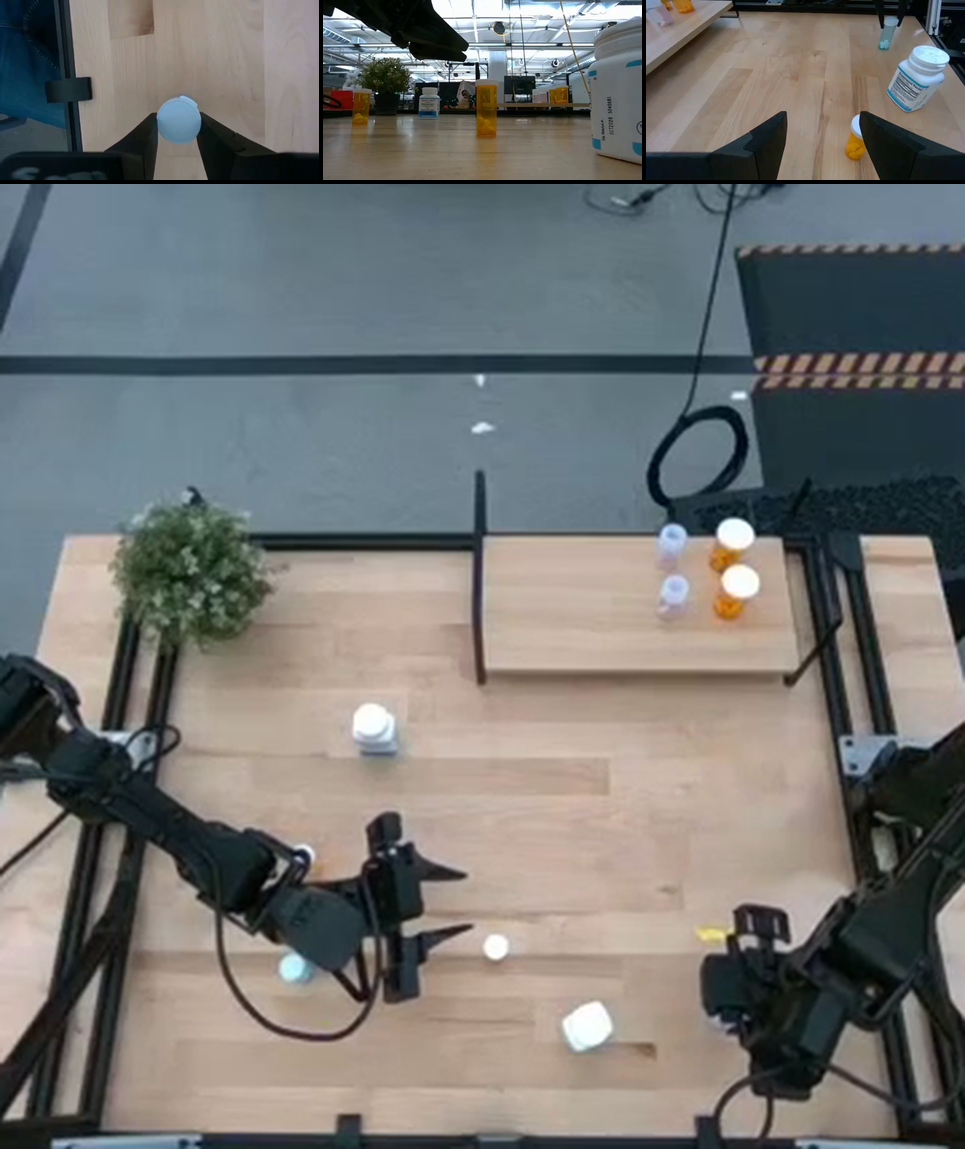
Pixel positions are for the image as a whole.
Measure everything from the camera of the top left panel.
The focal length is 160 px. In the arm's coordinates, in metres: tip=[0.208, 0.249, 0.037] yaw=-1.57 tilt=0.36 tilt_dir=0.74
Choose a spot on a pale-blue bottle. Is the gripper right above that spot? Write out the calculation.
Pale-blue bottle: pixel (178, 121)
Going straight down, the gripper lands at: (175, 118)
Gap right in the image ~ 0.004 m
Gap up in the image ~ 0.002 m
Image right, in the arm's axes = (cos(yaw), sin(yaw)) = (cos(-1.57), sin(-1.57)) = (0.001, -1.000)
Image up, in the arm's axes = (-sin(yaw), cos(yaw)) = (1.000, 0.001)
Move = gap right * image right + gap up * image up = 0.004 * (0.001, -1.000) + 0.002 * (1.000, 0.001) = (0.002, -0.004) m
Goal = tip + move = (0.208, 0.249) + (0.002, -0.004) = (0.210, 0.245) m
Distance to move = sqrt(0.002**2 + (-0.004)**2) = 0.004 m
Lined up (within 0.02 m)? 0.004 < 0.02, so yes
